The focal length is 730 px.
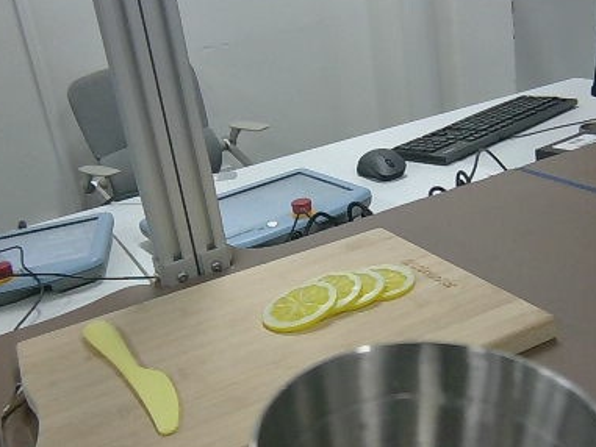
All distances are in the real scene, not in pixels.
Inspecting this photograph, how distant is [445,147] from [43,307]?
2.371 ft

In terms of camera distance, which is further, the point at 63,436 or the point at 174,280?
the point at 174,280

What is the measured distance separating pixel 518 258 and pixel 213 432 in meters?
0.321

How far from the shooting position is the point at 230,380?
47.2 centimetres

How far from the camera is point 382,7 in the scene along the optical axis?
277.3cm

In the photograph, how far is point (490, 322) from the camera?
486 mm

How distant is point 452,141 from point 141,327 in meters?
0.880

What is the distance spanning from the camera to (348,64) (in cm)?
286.2

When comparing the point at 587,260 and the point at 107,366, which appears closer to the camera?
the point at 107,366

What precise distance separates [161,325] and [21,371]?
10.2 centimetres

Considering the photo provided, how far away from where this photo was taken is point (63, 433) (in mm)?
445

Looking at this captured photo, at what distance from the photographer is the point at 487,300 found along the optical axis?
0.515 metres

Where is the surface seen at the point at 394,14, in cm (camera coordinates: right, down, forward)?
(36.2, -77.9, 271.6)

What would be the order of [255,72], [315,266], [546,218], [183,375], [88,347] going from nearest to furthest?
[183,375] → [88,347] → [315,266] → [546,218] → [255,72]

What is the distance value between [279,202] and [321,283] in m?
0.542

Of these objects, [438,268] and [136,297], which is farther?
[136,297]

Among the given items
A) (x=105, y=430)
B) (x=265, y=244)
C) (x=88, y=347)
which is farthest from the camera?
(x=265, y=244)

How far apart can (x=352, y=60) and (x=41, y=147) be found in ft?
3.926

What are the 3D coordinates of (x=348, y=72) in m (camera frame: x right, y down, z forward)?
(0.198, -0.593, 2.869)

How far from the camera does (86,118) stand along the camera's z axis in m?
2.269

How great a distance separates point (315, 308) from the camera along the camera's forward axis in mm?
531

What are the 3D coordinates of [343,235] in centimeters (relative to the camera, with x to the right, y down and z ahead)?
(4.6, 1.2, 72.8)

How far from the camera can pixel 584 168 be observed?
2.652 feet
